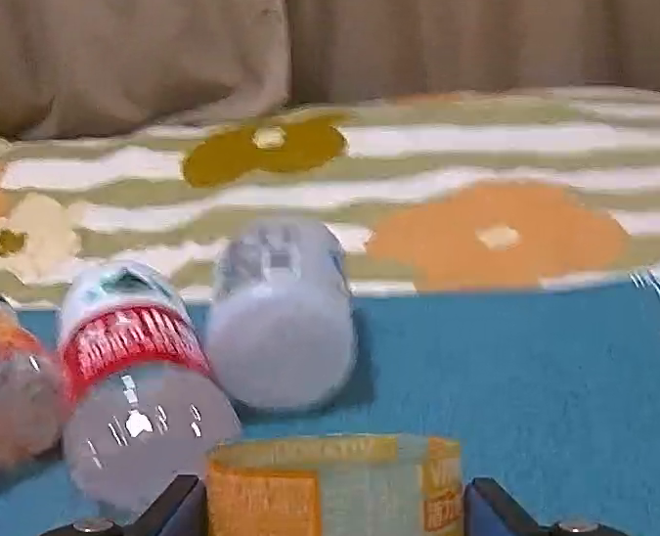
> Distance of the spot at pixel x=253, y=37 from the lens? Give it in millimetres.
~1262 millimetres
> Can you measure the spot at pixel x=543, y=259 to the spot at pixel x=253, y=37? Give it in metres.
~0.747 metres
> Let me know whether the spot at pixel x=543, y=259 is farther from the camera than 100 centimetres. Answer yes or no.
no
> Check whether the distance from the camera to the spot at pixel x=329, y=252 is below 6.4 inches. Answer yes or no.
no
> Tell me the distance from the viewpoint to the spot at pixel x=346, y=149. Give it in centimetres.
~105.1 centimetres
